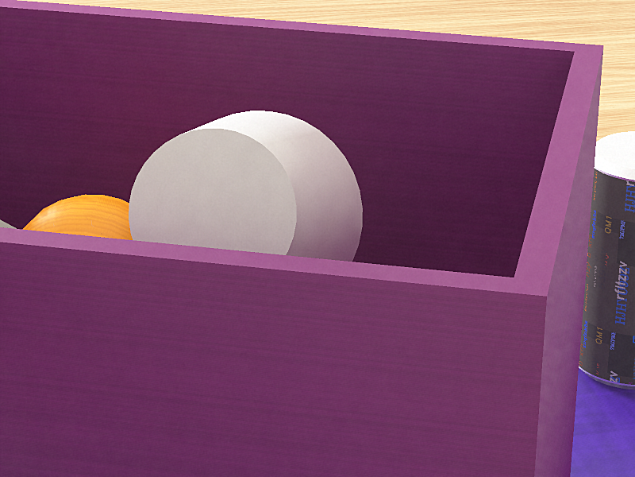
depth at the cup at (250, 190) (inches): 27.5
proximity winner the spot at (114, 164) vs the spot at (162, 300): spot at (162, 300)
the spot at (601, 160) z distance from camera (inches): 39.4
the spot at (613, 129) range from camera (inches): 153.4
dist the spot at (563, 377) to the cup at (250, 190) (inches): 6.4
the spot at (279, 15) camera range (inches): 179.3
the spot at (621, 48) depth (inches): 172.2
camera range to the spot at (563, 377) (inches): 30.7
